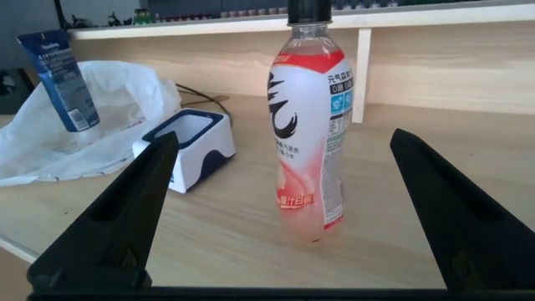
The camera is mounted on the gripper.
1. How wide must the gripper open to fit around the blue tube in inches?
2.7
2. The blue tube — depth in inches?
19.0
